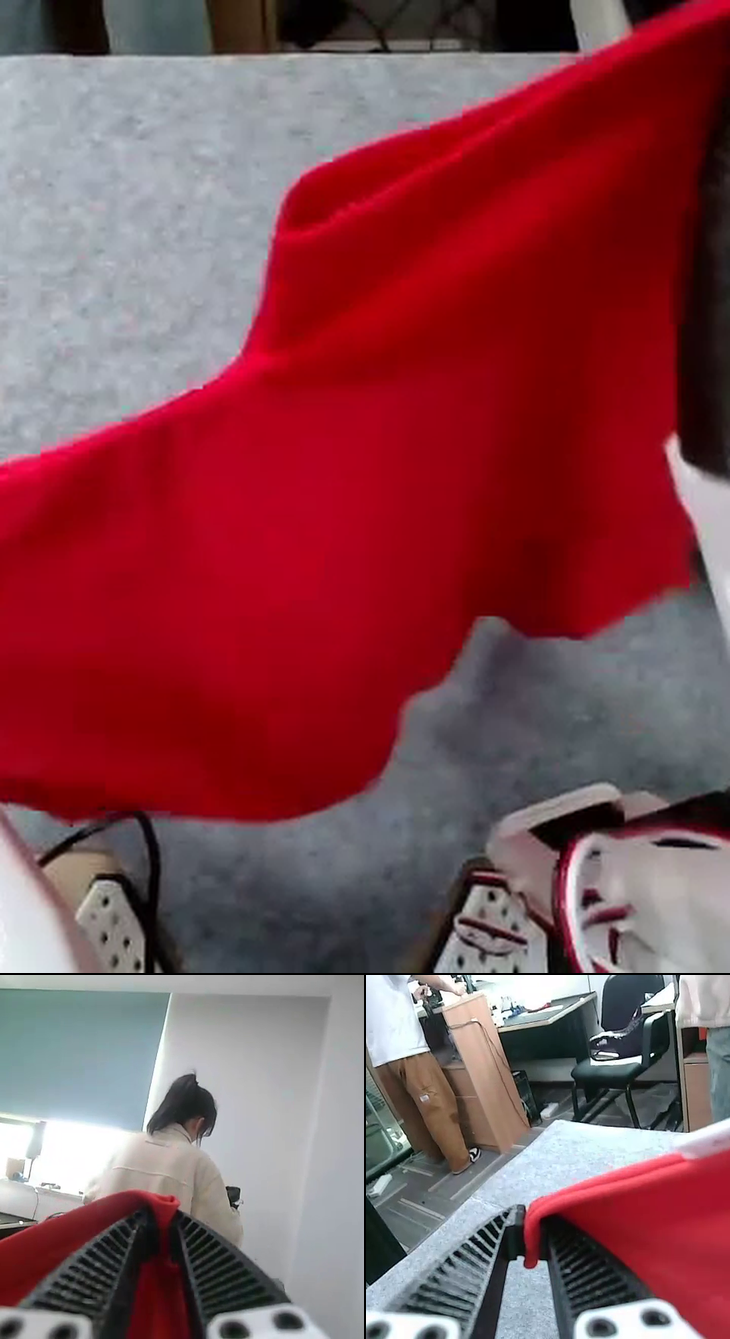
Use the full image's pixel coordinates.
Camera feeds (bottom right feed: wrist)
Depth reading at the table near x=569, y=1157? 0.68 metres or so.
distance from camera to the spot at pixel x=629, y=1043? That's 1.82 metres.
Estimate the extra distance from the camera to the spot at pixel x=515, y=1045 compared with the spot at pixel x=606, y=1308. The spot at pixel x=515, y=1045 is 2.33 metres farther back.
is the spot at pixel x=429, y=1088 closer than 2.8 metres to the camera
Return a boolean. True
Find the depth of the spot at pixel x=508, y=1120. The camera is 2.26 metres from the spot at pixel x=508, y=1120.
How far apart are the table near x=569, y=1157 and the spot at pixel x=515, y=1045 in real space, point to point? It comes to 1.92 metres.
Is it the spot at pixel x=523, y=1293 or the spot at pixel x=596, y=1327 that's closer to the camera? The spot at pixel x=596, y=1327 is closer.
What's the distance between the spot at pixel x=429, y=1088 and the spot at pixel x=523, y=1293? roughly 1.70 metres
